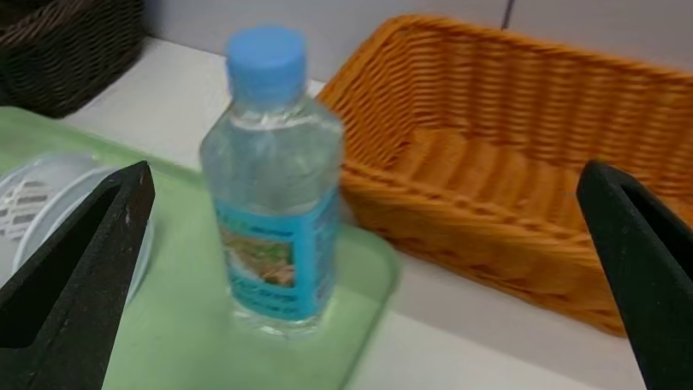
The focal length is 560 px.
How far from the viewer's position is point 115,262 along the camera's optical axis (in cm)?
10.2

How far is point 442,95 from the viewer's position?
45.3cm

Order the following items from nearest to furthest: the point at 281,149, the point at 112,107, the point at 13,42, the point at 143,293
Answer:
the point at 281,149, the point at 143,293, the point at 13,42, the point at 112,107

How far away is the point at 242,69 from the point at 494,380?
0.736ft

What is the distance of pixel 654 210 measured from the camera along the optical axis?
111mm

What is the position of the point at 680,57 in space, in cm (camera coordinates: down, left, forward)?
(-9.3, -22.5, 38.8)

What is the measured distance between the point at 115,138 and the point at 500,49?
31.6 cm

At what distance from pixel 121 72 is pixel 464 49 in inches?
12.72

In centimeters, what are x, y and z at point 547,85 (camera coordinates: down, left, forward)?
(-7.9, -14.6, 41.6)

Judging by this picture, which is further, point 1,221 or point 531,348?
point 531,348

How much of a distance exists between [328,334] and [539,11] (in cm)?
27.0

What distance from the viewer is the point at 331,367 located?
0.313 m

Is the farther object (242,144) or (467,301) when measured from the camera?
(467,301)

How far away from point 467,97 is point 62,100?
338 millimetres

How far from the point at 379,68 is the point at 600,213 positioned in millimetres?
309

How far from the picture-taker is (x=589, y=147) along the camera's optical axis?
428mm

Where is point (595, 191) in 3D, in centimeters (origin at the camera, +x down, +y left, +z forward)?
(-0.1, -5.4, 12.5)

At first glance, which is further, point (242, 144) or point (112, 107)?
point (112, 107)

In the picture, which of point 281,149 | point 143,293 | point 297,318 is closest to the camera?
point 281,149

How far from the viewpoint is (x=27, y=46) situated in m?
0.390

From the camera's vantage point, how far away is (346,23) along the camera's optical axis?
47.7 cm

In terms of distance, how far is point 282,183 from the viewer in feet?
0.759

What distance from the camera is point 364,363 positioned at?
1.043 ft
